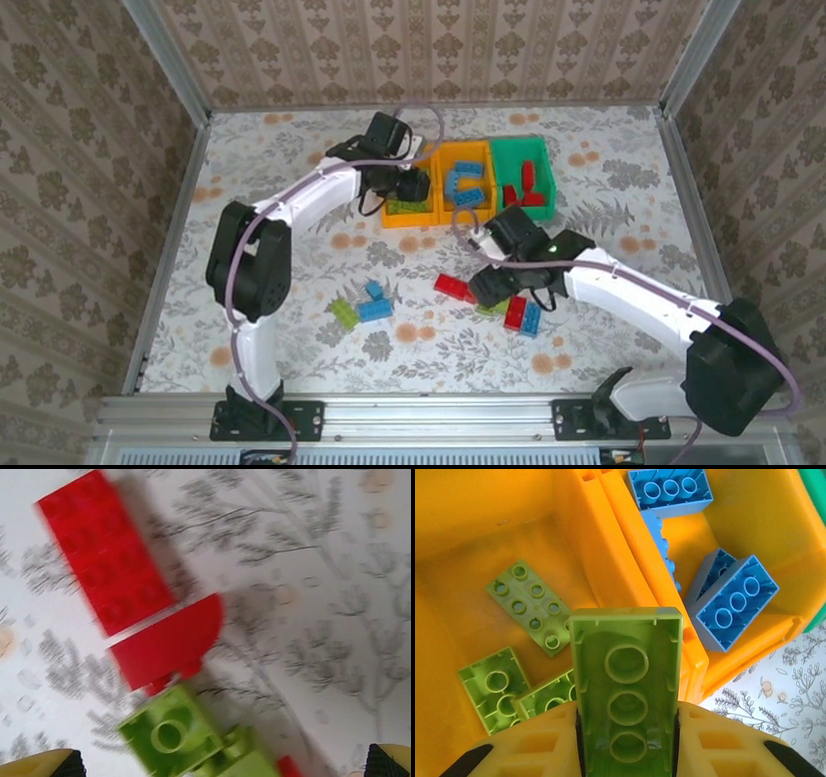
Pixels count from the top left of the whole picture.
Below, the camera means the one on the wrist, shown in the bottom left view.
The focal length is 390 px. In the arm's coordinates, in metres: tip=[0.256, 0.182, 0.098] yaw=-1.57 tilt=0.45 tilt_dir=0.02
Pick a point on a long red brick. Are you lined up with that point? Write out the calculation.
Long red brick: pixel (102, 551)
Spot straight below the gripper: (224, 695)
Error right in the image ~ -0.049 m
Error up in the image ~ 0.063 m
Image right, in the arm's axes = (cos(yaw), sin(yaw)) = (cos(-1.57), sin(-1.57)) = (0.001, -1.000)
Image up, in the arm's axes = (-sin(yaw), cos(yaw)) = (1.000, 0.001)
Move = error right * image right + error up * image up = -0.049 * (0.001, -1.000) + 0.063 * (1.000, 0.001) = (0.063, 0.049) m
New position = tip + move = (0.256, 0.182) + (0.063, 0.049) = (0.319, 0.231) m
Distance to move = sqrt(0.063**2 + 0.049**2) = 0.080 m
Lined up (within 0.02 m)? 0.080 >= 0.02, so no
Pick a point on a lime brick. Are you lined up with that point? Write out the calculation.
Lime brick: pixel (167, 734)
Spot straight below the gripper: (224, 695)
Error right in the image ~ -0.023 m
Error up in the image ~ -0.012 m
Image right, in the arm's axes = (cos(yaw), sin(yaw)) = (cos(-1.57), sin(-1.57)) = (0.001, -1.000)
Image up, in the arm's axes = (-sin(yaw), cos(yaw)) = (1.000, 0.001)
Move = error right * image right + error up * image up = -0.023 * (0.001, -1.000) + (-0.012) * (1.000, 0.001) = (-0.012, 0.023) m
New position = tip + move = (0.256, 0.182) + (-0.012, 0.023) = (0.244, 0.205) m
Distance to move = sqrt((-0.012)**2 + 0.023**2) = 0.026 m
Lined up (within 0.02 m)? 0.026 >= 0.02, so no
